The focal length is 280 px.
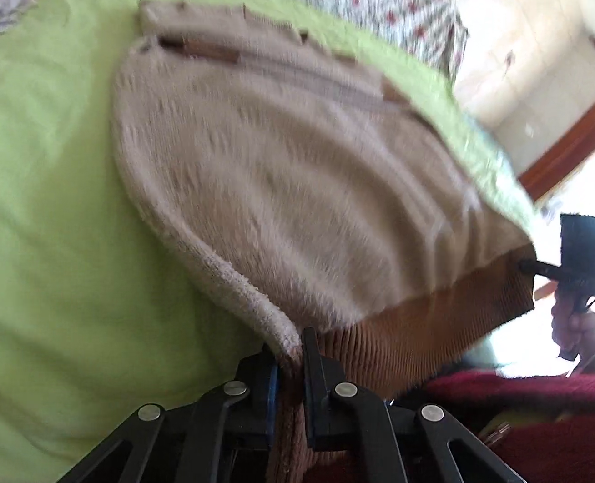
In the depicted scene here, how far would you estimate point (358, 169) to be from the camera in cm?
24.2

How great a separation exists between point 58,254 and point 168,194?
2.84 inches

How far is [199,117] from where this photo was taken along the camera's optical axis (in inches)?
7.56

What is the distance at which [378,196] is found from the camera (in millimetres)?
236

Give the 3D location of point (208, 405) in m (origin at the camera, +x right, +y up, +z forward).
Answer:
(-0.025, -0.045, 0.066)

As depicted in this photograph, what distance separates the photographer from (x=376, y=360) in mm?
154

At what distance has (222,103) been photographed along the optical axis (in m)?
0.211

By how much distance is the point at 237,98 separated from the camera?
224mm

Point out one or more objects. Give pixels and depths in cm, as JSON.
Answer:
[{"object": "fuzzy beige knitted sweater", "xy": [296, 175], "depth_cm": 20.7}]

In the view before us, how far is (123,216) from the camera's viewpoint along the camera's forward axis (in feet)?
0.436

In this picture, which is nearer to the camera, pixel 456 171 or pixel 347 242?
pixel 347 242

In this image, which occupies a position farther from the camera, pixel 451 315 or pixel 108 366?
pixel 451 315

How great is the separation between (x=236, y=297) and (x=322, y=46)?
0.567 meters

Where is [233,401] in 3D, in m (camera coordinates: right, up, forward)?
(-0.018, -0.045, 0.068)

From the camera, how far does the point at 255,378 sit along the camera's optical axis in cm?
8.3

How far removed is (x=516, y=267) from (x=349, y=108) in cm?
27.9

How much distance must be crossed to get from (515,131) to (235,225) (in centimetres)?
223.6

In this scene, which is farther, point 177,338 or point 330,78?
point 330,78
